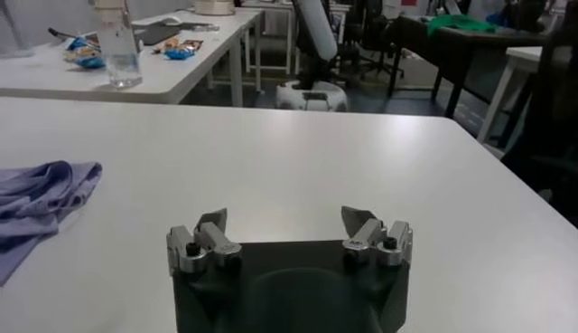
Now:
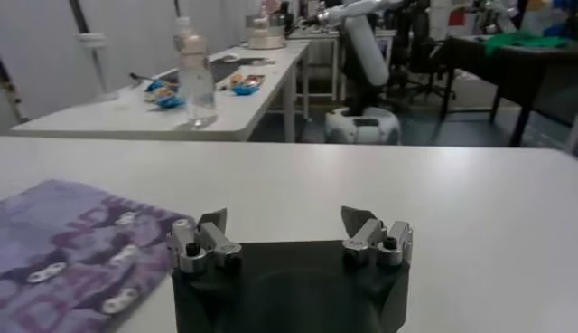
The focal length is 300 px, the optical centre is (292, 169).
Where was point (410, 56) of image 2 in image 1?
[363, 33]
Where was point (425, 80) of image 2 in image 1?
[377, 57]
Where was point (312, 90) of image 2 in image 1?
[265, 63]
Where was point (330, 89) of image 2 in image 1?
[284, 62]
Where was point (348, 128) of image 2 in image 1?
[297, 102]
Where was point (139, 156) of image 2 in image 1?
[48, 114]
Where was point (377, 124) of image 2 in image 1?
[325, 98]
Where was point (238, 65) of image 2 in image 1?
[179, 29]
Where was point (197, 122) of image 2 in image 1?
[120, 83]
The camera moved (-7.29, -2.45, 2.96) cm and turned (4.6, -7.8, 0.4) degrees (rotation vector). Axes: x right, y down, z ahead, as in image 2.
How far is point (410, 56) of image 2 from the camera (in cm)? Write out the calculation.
Same point in image 1: (363, 33)
Lens distortion: small
With the camera's turn undone = (363, 33) rotated by (-4.6, 7.8, -0.4) degrees = (404, 55)
Disparity in x = 404 − 410 = -6 px, too small to triangulate
Depth ≈ 347.2 cm
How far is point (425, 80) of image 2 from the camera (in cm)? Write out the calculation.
Same point in image 1: (377, 57)
Lens distortion: small
With the camera's turn undone = (377, 57) rotated by (-4.6, 7.8, -0.4) degrees = (419, 78)
Disparity in x = 419 − 425 = -6 px, too small to triangulate
Depth ≈ 391.1 cm
